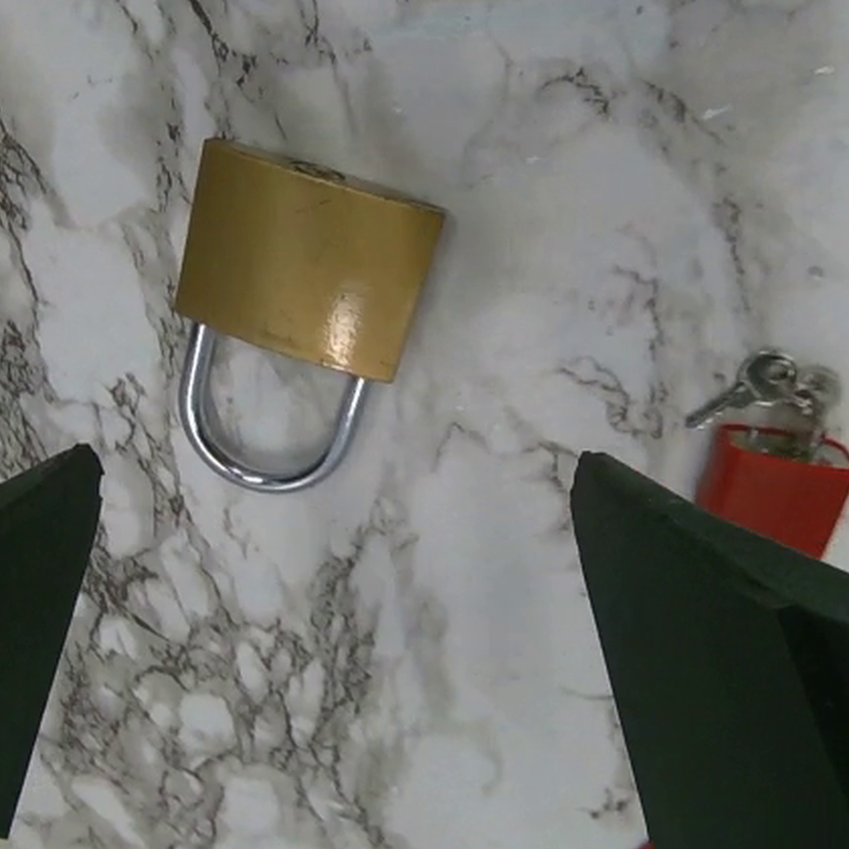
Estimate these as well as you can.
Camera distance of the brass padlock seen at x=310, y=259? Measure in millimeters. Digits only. 211
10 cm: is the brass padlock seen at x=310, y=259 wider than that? no
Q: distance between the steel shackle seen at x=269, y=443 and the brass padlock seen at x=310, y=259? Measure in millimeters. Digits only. 68
